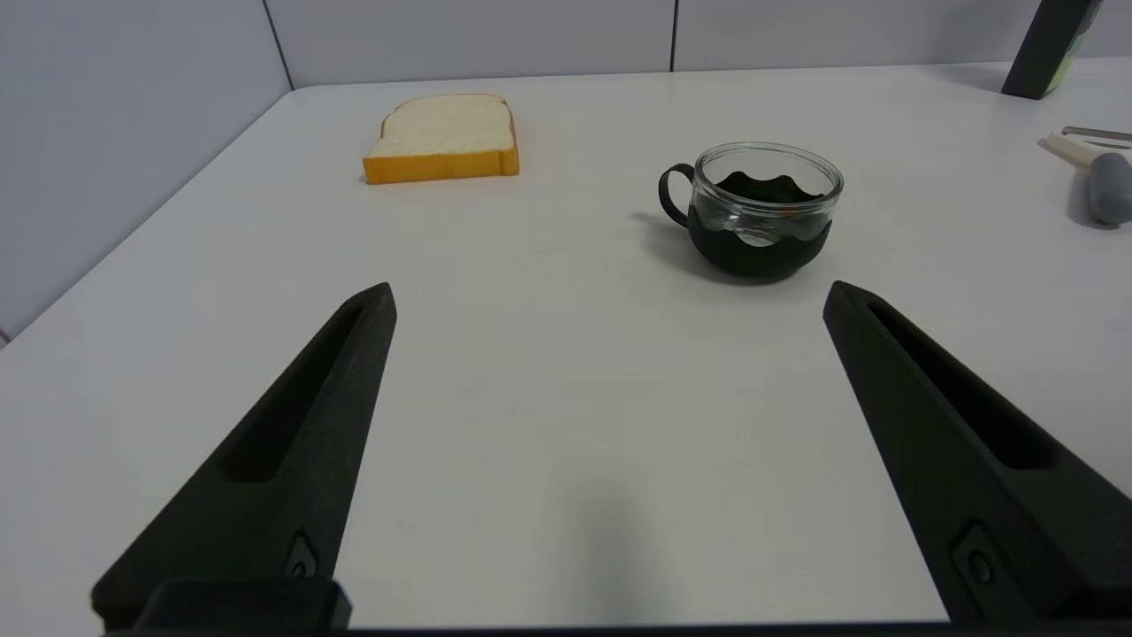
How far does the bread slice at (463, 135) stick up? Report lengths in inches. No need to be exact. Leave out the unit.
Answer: 1
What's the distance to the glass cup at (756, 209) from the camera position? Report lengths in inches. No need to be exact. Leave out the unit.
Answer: 11
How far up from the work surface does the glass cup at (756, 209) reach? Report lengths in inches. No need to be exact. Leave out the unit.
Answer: 2
